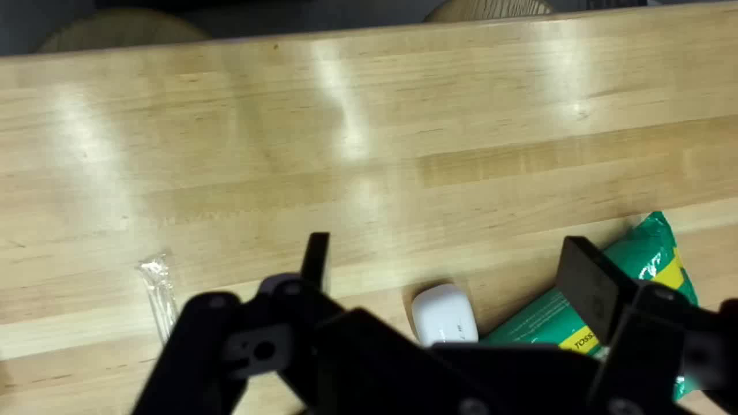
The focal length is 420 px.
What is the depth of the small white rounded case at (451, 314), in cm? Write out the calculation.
Actual span ~ 4.7 cm
Edges: (415, 322), (472, 310)
Span in pixels = sqrt((472 - 415)**2 + (322 - 310)**2) = 58 px
Distance = focal length * actual span / span in pixels = 420 * 4.7 / 58 = 34.0 cm
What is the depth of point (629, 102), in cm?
36.3
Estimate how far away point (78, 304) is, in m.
0.307
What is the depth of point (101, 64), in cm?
28.1
